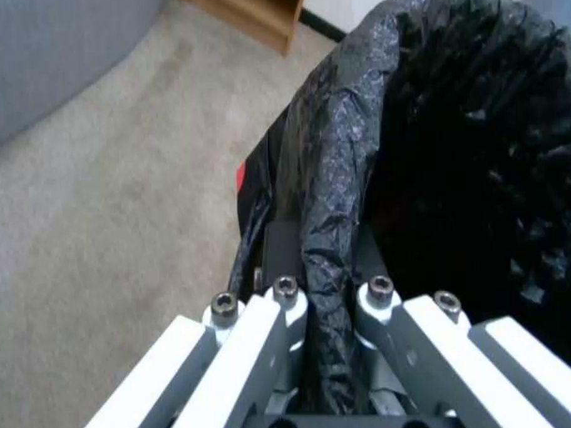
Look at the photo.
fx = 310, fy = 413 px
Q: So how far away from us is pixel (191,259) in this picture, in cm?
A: It's about 53.6 cm away.
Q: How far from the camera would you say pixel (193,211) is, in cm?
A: Around 59.0 cm.
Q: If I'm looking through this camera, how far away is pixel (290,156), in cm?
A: 14.4 cm or so.
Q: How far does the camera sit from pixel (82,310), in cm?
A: Roughly 42.8 cm from the viewpoint.
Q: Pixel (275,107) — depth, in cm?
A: I'd estimate 89.4 cm.
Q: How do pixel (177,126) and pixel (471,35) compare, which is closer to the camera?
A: Pixel (471,35) is closest.
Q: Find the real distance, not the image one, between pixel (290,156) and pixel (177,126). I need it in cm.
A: Roughly 62.1 cm.
